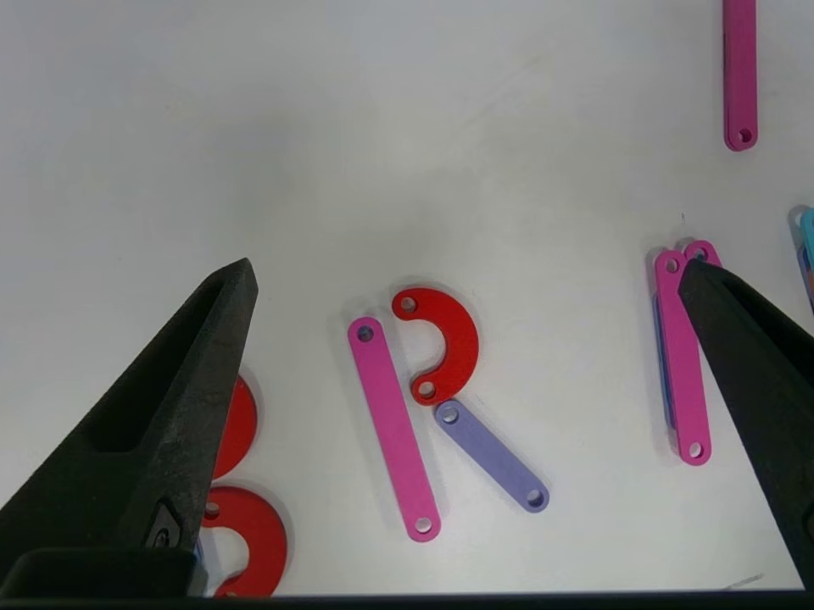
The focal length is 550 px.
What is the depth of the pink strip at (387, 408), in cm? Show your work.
True size ≈ 13.2 cm
Edges: (360, 318), (428, 541)
Apparent size = √((428 - 360)² + (541 - 318)²) = 233 px
Depth = focal length × true size / apparent size = 550 × 13.2 / 233 = 31.2 cm
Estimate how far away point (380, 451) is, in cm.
31.8
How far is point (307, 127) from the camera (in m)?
0.32
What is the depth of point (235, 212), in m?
0.32
